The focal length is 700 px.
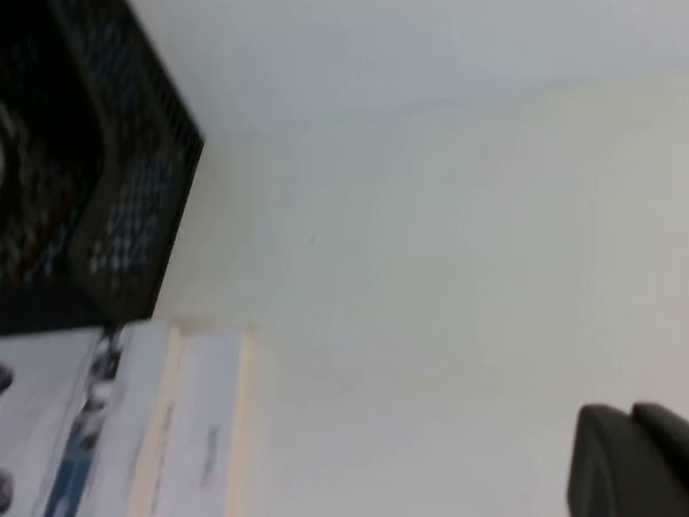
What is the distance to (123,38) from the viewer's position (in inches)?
22.34

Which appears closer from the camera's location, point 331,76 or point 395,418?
point 395,418

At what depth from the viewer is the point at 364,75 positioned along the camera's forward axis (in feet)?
2.020

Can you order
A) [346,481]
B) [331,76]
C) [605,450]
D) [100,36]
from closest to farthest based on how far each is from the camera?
[605,450] < [346,481] < [100,36] < [331,76]

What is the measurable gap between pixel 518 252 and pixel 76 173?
0.348 metres

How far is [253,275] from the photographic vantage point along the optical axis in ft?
1.743

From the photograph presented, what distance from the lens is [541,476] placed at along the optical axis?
37.6 cm

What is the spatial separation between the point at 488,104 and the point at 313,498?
381 mm

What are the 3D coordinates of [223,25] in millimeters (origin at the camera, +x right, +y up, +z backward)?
(-101, 194, -588)

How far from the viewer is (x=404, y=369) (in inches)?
17.42

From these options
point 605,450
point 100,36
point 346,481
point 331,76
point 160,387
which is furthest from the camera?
point 331,76

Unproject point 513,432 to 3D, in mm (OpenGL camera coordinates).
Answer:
(96, -99, -397)

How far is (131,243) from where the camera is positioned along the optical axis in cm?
52.6

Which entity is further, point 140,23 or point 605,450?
point 140,23

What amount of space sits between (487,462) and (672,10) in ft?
1.309

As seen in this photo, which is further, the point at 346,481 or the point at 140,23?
the point at 140,23

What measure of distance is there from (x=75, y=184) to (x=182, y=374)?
7.53 inches

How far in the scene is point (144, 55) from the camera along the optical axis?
23.47 inches

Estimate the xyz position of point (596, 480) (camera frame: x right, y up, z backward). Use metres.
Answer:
(0.037, -0.033, -0.104)

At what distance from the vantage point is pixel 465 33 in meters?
0.584

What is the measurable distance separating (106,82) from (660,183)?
41.6 cm

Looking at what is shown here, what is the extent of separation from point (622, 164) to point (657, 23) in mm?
130

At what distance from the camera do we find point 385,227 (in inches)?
21.16
